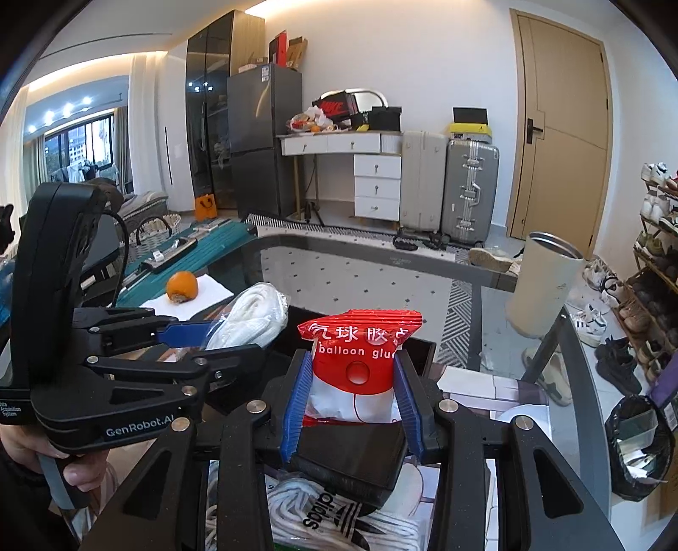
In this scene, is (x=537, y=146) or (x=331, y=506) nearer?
(x=331, y=506)

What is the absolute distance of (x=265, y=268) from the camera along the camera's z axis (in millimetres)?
473

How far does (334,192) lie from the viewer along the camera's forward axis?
2.342 m

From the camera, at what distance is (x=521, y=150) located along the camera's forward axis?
4.972ft

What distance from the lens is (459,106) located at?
5.016 ft

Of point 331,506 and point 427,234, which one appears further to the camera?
point 427,234

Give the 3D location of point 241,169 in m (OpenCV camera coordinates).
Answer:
(-0.998, -1.125, 2.021)

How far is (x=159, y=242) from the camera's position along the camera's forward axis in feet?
2.480

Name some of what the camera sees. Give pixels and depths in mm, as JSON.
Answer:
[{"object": "beige bin", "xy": [547, 288], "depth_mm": 249}]

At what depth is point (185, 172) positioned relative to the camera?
2.378m

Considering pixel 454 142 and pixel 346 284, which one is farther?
pixel 454 142

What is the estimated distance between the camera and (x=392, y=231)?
1.902 metres

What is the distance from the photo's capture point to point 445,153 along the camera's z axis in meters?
1.433

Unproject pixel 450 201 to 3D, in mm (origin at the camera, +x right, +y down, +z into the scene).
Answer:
(662, -618, 1574)

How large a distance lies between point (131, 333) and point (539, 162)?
241.1cm

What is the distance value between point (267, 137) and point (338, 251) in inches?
72.99

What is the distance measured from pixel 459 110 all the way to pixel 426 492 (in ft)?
6.340

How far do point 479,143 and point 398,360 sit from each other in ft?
5.724
